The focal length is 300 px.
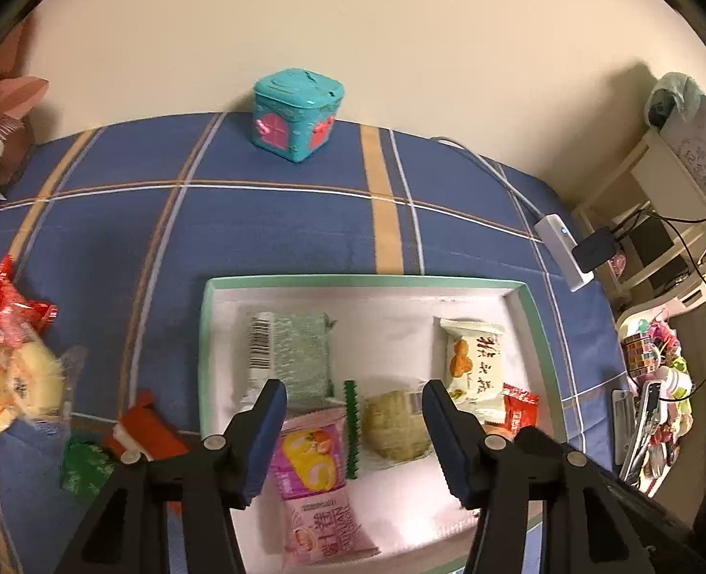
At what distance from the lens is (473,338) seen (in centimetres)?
22.8

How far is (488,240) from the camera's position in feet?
1.072

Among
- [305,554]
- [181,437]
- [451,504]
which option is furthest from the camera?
[451,504]

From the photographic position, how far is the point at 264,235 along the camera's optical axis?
0.248 meters

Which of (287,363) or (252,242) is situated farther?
(252,242)

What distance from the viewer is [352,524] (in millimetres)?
132

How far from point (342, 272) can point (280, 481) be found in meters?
0.169

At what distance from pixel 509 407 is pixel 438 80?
15.88 inches

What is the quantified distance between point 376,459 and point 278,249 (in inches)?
7.05

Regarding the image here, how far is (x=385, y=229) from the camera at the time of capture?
0.934ft

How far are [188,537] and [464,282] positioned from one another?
25.8 cm

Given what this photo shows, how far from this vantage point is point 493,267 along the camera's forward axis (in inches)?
12.06

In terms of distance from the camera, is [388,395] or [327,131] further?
[327,131]

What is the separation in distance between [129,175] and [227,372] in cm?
25.3

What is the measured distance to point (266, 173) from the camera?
0.934ft

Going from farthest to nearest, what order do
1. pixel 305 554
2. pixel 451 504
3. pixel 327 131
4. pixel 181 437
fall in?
pixel 327 131 > pixel 451 504 > pixel 181 437 > pixel 305 554

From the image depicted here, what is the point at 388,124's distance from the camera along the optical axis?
38.7cm

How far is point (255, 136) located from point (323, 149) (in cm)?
8.3

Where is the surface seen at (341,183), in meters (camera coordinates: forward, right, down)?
(0.303, -0.012, -0.111)

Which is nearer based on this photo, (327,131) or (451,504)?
(451,504)

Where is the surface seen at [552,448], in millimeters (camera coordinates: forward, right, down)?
(98, 93, 72)

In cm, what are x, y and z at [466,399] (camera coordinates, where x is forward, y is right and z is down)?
(20.8, 8.9, 8.6)

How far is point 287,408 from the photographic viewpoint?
0.173 meters
